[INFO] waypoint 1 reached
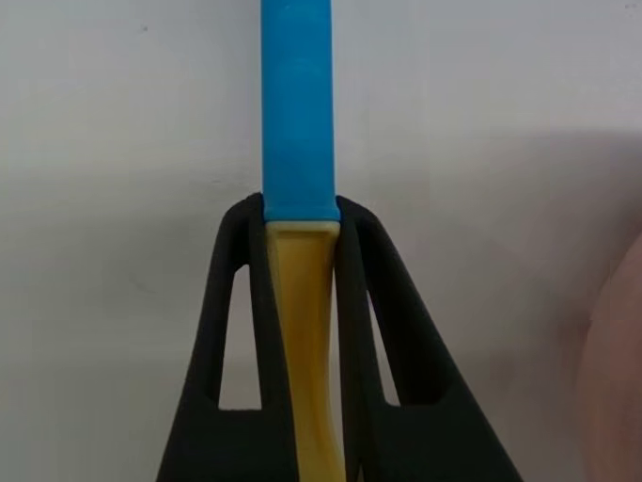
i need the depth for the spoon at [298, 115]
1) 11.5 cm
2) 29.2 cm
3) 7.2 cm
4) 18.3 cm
1) 11.5 cm
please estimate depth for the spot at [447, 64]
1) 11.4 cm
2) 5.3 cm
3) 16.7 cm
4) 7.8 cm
3) 16.7 cm
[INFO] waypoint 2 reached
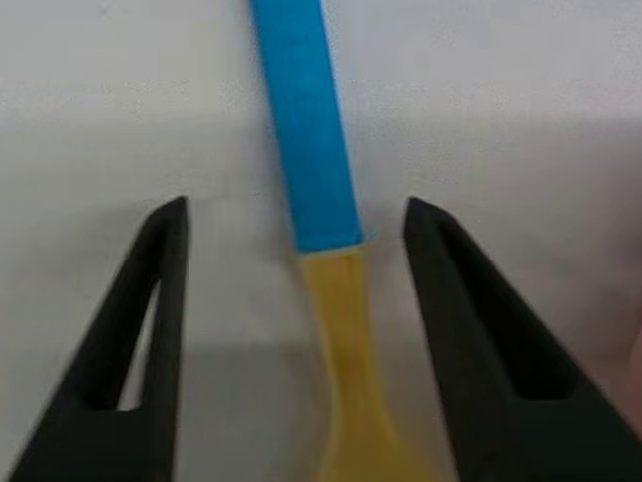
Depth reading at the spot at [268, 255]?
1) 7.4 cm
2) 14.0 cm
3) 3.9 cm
2) 14.0 cm
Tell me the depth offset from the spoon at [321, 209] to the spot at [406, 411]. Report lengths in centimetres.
2.2 cm
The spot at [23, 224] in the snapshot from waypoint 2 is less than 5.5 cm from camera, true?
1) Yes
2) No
2) No
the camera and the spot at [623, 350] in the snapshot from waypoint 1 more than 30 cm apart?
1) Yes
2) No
2) No
